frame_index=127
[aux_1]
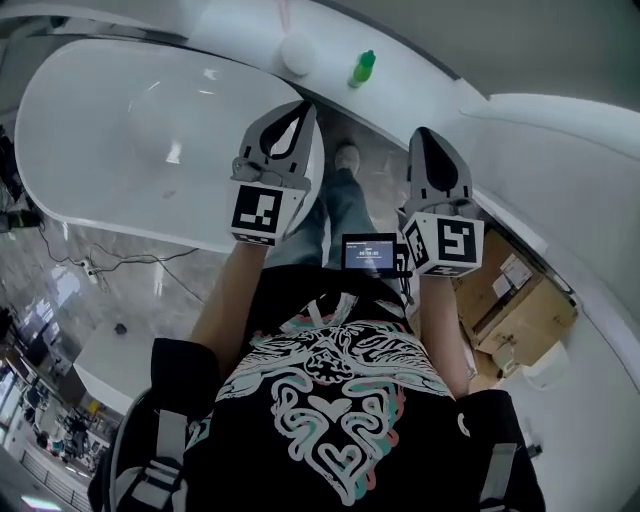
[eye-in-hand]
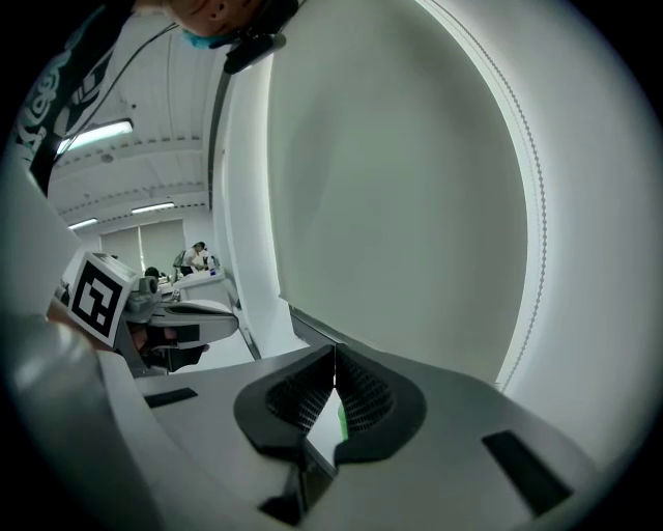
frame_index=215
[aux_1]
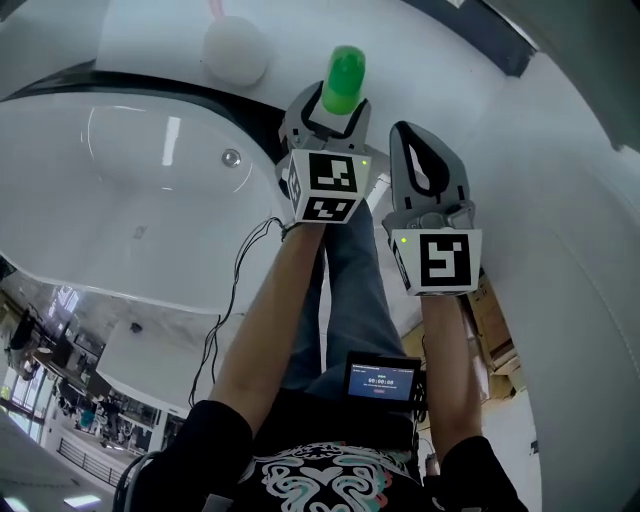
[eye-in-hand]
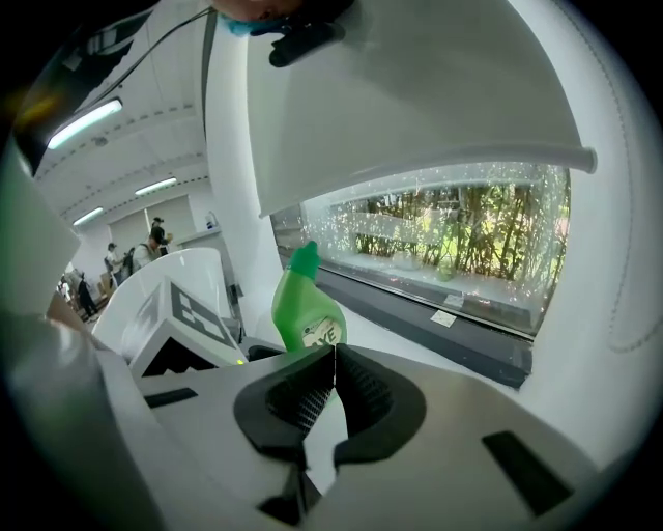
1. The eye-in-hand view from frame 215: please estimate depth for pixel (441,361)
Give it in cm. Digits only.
22.7
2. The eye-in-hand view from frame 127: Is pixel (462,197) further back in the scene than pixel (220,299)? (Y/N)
N
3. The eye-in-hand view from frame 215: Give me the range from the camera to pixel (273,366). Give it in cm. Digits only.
7.0
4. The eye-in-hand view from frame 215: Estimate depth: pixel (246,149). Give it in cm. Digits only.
54.6
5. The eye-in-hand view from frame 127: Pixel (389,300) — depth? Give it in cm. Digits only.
29.1
